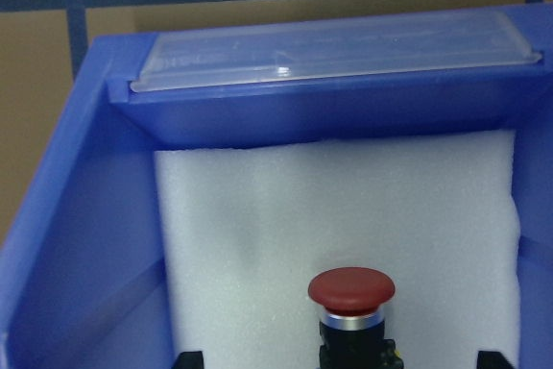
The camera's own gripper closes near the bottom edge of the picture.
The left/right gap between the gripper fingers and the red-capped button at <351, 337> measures 0.5 cm right.
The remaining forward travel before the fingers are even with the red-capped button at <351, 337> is 3.0 cm.
